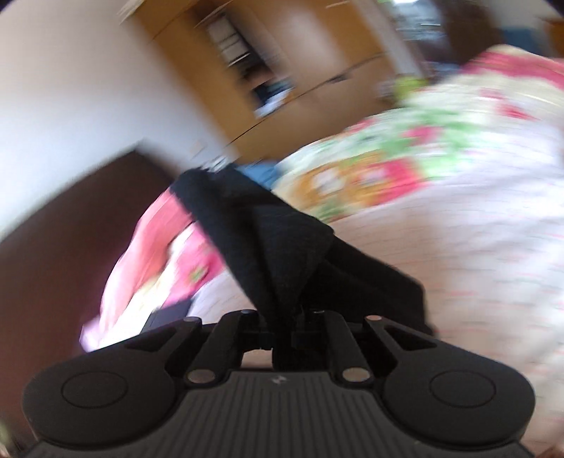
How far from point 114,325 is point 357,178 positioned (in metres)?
0.768

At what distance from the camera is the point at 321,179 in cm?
68.5

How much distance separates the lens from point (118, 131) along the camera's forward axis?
4.131 feet

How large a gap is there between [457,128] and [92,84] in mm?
1857

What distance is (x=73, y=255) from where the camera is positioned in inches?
29.19

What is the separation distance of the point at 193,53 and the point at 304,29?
98.3 cm

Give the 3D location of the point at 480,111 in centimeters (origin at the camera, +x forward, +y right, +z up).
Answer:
(44.2, 49.6, 30.4)

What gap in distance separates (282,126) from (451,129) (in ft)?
5.912

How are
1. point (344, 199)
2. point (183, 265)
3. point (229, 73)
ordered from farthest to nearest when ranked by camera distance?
1. point (229, 73)
2. point (183, 265)
3. point (344, 199)

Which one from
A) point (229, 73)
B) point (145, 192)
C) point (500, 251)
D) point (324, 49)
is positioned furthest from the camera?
point (229, 73)

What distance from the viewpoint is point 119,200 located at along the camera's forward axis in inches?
40.14

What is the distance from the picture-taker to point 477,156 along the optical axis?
1.220 feet

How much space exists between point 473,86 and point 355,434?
0.984 m

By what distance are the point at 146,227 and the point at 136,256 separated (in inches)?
4.06

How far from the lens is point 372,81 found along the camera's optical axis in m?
1.731

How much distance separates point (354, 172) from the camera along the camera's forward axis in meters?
0.605

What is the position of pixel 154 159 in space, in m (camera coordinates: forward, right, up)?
(1.317, -0.691, 0.427)

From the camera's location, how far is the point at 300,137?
2.134 meters

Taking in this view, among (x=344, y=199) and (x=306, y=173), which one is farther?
(x=306, y=173)

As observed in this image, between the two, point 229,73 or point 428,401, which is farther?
point 229,73

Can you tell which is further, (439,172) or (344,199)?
(344,199)

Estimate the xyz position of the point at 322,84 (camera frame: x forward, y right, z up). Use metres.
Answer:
(1.840, 0.358, 1.213)

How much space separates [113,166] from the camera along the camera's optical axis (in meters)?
1.082
